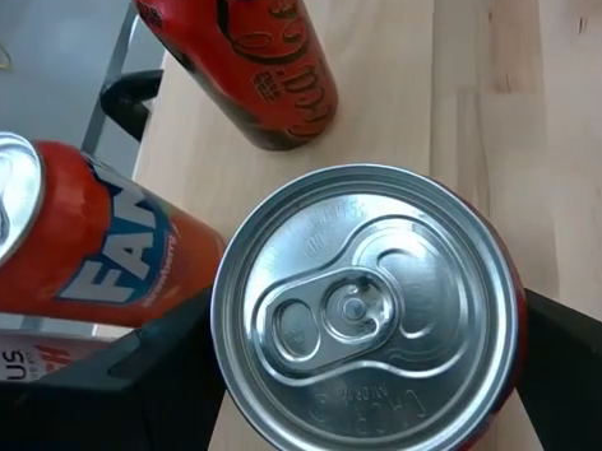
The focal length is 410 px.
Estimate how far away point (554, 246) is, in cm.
24.2
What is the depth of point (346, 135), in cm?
24.9
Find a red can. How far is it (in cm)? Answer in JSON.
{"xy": [51, 241], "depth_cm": 13.3}
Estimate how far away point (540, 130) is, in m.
0.266
